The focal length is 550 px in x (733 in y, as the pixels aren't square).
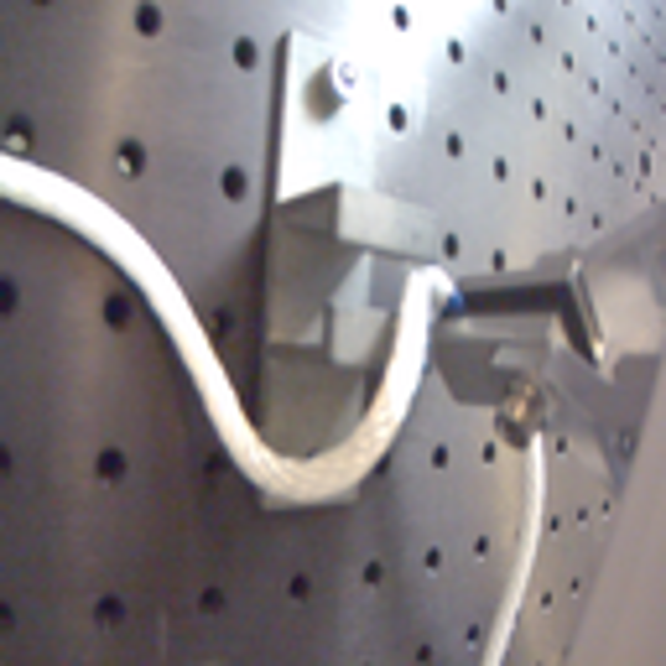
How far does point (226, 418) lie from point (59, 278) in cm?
4.1

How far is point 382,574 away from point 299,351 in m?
0.07

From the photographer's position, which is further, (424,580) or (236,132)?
(424,580)

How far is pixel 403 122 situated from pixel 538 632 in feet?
0.53

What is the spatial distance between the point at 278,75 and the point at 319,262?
37 millimetres

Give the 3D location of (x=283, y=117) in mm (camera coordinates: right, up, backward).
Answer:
(-13, 39, -126)

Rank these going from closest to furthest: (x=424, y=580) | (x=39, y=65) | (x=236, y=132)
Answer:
(x=39, y=65) < (x=236, y=132) < (x=424, y=580)

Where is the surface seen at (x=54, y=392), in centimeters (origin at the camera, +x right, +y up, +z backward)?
(-5.7, -0.8, -9.9)

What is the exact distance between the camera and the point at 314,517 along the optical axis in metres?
0.14

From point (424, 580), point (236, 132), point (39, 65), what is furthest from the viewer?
point (424, 580)

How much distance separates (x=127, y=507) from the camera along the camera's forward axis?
0.356 feet

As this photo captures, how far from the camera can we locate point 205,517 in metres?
0.12

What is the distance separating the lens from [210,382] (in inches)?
4.40

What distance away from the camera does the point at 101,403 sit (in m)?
0.10

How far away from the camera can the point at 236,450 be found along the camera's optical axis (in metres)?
0.11

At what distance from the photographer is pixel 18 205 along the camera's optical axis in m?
0.09

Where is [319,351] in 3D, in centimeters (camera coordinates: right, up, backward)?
(-0.4, -0.2, -10.8)

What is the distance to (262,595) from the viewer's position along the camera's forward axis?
12.9 centimetres

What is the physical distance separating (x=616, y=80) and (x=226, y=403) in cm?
23.9

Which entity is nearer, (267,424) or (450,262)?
(267,424)

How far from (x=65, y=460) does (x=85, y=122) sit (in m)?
0.05

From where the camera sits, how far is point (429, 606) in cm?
16.4

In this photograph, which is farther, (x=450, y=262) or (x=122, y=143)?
(x=450, y=262)
